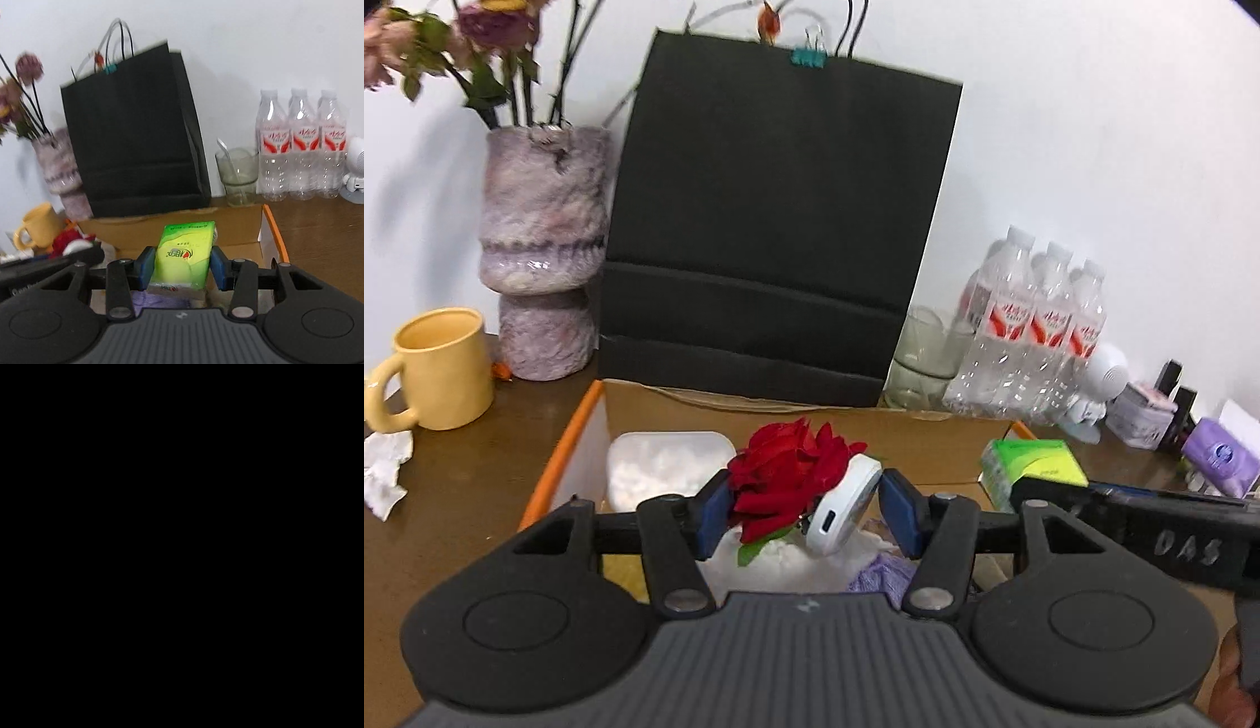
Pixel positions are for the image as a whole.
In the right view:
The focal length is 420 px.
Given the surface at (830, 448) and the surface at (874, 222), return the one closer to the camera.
surface at (830, 448)
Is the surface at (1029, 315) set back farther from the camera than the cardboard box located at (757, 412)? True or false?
True
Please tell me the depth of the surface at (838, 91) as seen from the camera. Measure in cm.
26.7
